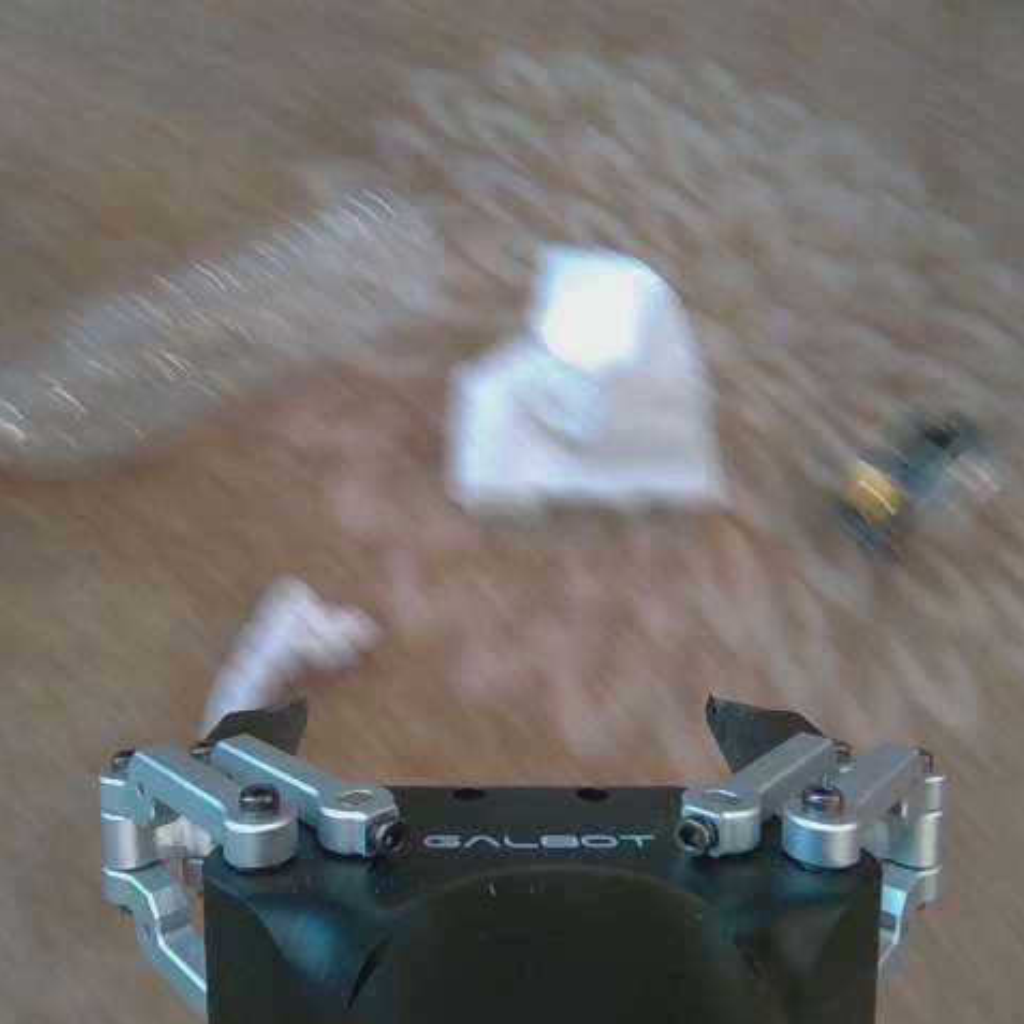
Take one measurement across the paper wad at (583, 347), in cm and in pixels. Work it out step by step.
Real span ≈ 12.2 cm
Endpoints: (582, 249), (585, 502)
Apparent span = √((585 - 582)² + (502 - 249)²) = 253 px
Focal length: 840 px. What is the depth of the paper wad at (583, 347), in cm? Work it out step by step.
Depth = focal length · real span / apparent span = 840 · 12.2 / 253 = 40.5 cm
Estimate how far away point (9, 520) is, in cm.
34.7
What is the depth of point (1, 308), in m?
0.385
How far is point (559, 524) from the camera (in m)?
0.392
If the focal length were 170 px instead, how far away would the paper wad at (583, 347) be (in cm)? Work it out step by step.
Depth = focal length · real span / apparent span = 170 · 12.2 / 253 = 8.2 cm
